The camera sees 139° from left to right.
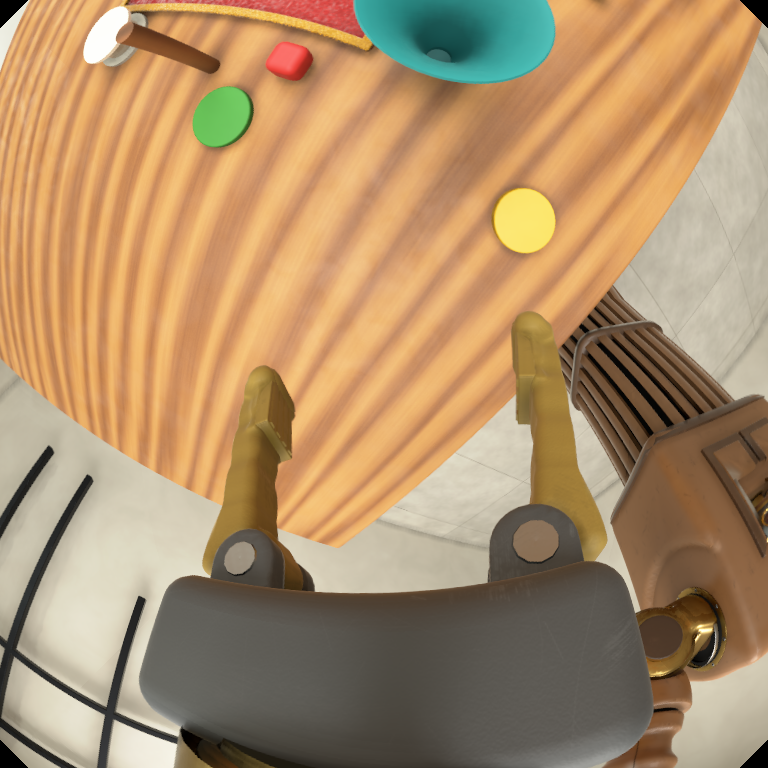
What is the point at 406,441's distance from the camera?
1.305 ft

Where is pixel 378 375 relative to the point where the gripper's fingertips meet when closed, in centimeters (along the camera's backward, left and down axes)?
(-20.4, 1.0, -0.1)

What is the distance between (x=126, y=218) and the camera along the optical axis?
227mm

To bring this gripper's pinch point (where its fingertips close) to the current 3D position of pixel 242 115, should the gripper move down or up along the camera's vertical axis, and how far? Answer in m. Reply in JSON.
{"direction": "up", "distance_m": 0.216}

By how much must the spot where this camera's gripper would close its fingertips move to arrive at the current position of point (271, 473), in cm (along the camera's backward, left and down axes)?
(3.2, 4.4, 4.0)

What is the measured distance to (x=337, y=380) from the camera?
34.5 centimetres

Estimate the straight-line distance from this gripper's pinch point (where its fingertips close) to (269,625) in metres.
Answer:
0.111

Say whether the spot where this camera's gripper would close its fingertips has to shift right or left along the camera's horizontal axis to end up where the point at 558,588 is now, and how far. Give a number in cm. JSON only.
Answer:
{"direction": "right", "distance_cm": 2.0}

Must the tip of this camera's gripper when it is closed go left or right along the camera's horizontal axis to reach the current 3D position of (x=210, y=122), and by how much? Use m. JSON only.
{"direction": "left", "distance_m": 0.155}

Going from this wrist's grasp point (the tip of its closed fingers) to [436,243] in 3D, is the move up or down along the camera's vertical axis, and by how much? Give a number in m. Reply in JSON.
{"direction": "up", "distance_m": 0.114}

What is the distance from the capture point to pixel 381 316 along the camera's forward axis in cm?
29.8

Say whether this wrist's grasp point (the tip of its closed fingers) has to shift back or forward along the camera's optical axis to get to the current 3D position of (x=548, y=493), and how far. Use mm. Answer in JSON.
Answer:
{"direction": "back", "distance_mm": 77}

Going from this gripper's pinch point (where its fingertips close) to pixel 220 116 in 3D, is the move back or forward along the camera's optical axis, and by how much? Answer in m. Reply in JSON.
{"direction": "forward", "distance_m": 0.039}

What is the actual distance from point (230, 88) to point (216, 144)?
0.054 metres

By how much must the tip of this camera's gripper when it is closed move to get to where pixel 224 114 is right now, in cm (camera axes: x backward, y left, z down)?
(-3.9, 14.0, -22.1)

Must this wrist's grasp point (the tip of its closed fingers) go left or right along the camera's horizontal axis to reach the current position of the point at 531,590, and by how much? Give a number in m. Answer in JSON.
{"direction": "right", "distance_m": 0.016}

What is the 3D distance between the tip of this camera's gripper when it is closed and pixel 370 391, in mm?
218

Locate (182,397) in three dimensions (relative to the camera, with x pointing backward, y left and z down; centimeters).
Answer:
(-37.0, 27.5, 1.8)

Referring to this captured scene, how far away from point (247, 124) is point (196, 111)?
0.187 ft

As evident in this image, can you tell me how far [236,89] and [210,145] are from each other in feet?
0.184
